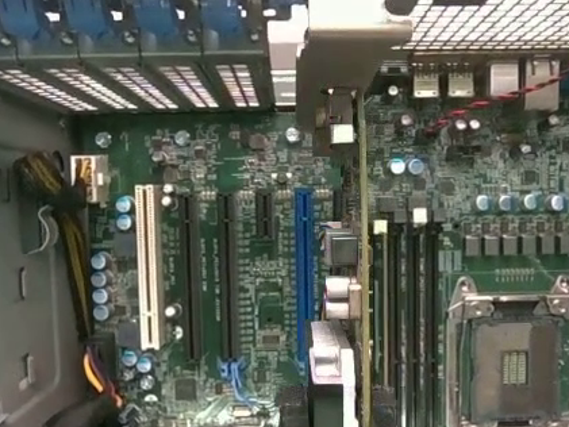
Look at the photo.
Which one is closer to the lens, the green motherboard near (248, 315) or the gpu near (334, 374), in this image? Reply in plain English.
That would be the gpu.
the point at (491, 202) or the point at (192, 65) nearer to camera
Reply in plain English.
The point at (192, 65), by the look of it.
What distance separates the point at (448, 154) from the camera? In cm, please. A rough figure will do. Reply in plain English.
28 centimeters from the camera.
Say the depth of the point at (196, 311). In cm, please. A rough figure will do. Reply in plain English.
I'd estimate 28 centimeters.
distance camera the point at (210, 46)
In cm, please. A rough figure will do. Reply in plain English.
Approximately 18 centimeters.
From the green motherboard near (248, 315), how far is the gpu near (334, 374)? In cm, please. A rough figure will do. Reply in plain English.
Looks like 16 centimeters.
Please report the distance between the lens and the point at (104, 360). In cm, please. A rough figure will do. Reply in plain English.
27 centimeters, roughly.
Checking: how far is the point at (42, 138) from my camera right now? In cm, please. A rough figure will do. Reply in plain English.
Depth: 26 centimeters.
